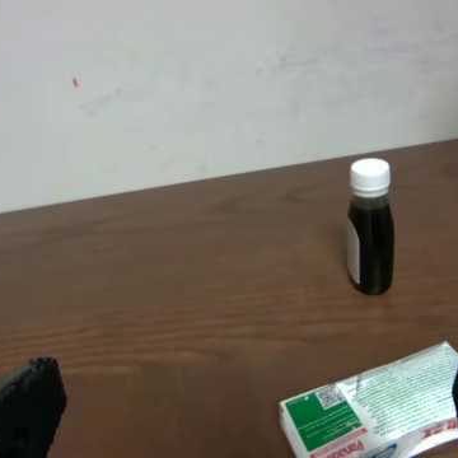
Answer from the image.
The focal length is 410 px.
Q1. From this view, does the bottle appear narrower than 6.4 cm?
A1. Yes

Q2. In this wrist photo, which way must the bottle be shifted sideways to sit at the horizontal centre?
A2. left

